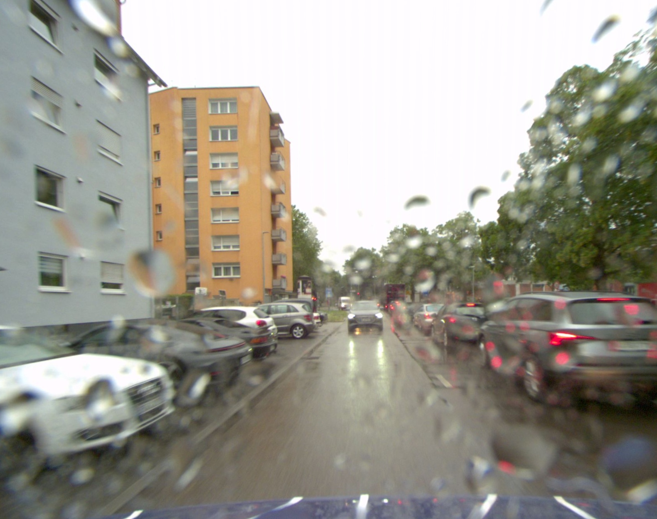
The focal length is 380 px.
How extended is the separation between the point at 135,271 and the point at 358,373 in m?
13.3

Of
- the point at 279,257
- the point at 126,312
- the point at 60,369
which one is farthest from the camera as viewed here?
the point at 279,257

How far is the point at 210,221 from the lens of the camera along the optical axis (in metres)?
40.3

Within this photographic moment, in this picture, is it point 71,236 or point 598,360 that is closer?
point 598,360

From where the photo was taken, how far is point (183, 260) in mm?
40125

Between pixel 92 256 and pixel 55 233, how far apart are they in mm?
1710

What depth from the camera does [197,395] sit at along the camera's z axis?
19.9 ft

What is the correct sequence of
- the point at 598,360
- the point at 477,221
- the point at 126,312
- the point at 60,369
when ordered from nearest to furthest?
the point at 598,360
the point at 60,369
the point at 126,312
the point at 477,221

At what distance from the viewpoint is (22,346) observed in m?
5.20

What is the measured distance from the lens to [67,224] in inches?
563

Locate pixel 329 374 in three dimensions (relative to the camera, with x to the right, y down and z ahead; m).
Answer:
(0.05, 2.64, 8.46)

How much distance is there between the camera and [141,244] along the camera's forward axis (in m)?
18.5

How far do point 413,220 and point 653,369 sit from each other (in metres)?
68.7

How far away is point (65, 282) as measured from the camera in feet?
46.1

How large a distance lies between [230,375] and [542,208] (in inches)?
627

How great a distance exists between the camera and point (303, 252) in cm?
6281

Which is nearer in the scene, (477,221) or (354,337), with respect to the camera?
(354,337)

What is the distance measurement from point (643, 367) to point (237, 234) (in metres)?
38.0

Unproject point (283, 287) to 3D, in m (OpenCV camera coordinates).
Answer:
(-4.74, 3.21, 42.65)

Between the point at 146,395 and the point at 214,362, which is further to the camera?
the point at 214,362

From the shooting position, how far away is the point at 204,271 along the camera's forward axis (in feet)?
130

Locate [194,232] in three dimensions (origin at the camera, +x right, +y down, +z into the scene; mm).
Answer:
(-14018, -2659, 42685)

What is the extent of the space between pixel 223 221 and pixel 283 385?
34.6 m
